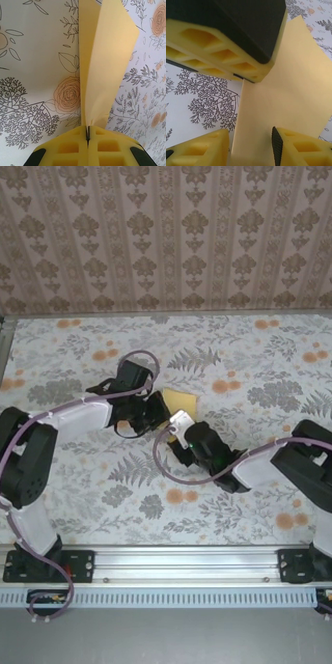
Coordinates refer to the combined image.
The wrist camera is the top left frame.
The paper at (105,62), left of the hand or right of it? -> Horizontally, the paper at (105,62) is offset from the gripper to the right.
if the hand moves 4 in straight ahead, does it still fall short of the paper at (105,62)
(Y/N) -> N
